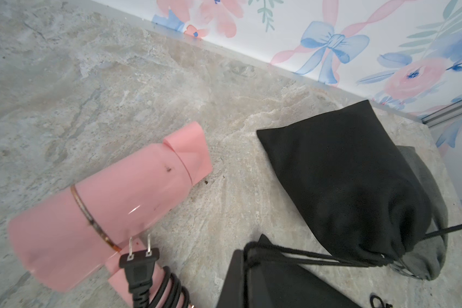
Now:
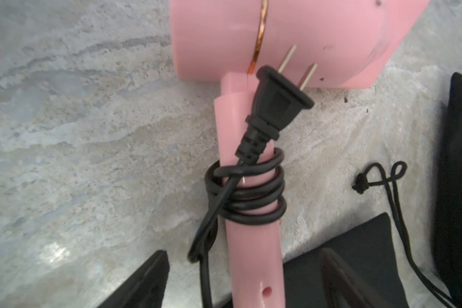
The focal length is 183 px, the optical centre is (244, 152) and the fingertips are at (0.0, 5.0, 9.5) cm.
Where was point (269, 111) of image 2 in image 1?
[136, 279]
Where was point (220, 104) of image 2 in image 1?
[112, 281]
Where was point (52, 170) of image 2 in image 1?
out of view
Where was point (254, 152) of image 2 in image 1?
[142, 302]
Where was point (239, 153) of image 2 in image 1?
out of view
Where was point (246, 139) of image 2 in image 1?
[134, 298]
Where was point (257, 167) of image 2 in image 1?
[151, 305]
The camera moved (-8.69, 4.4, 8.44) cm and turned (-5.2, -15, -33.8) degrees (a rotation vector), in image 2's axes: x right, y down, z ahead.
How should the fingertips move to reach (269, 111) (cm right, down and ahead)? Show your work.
In image 1: (136, 279)
Lens distortion: small
Without the rotation = (136, 279) rotated by (5.2, 15, 33.8) degrees = (156, 188)
Shift in x = 156 - 269 = -113 px
Pixels from centre = 156 - 244 = -88 px
Depth = (focal length * move right - pixels from centre * move ahead) / shift = (183 * (-8.69) - (-88) * 8.44) / (-113) = (-1590.27 - (-742.72)) / (-113) = -847.55 / (-113) = 7.5 cm
Right of the camera = (x - centre x) * depth / focal length = (269 - 244) * 7.5 / 183 = 1.0 cm
Down from the camera = (y - centre y) * depth / focal length = (111 - 152) * 7.5 / 183 = -1.7 cm
Offset = (right, down, depth) - fingertips = (1.0, -1.7, 7.5) - (0.0, 5.0, 9.5) = (1.0, -6.7, -2.0) cm
Between the fingers? no
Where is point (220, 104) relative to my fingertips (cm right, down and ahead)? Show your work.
In image 1: (112, 281)
Lens distortion: small
Without the rotation = (112, 281) rotated by (5.2, 15, 33.8) degrees = (142, 177)
Shift in x = 142 - 220 = -78 px
Pixels from centre = 142 - 244 = -102 px
Depth = (focal length * move right - pixels from centre * move ahead) / shift = (183 * (-8.69) - (-102) * 8.44) / (-78) = (-1590.27 - (-860.88)) / (-78) = -729.39 / (-78) = 9.4 cm
Right of the camera ≈ -1.3 cm
Down from the camera ≈ -2.3 cm
Offset = (right, down, depth) - fingertips = (-1.3, -2.3, 9.4) - (0.0, 5.0, 9.5) = (-1.3, -7.3, -0.1) cm
Between the fingers? no
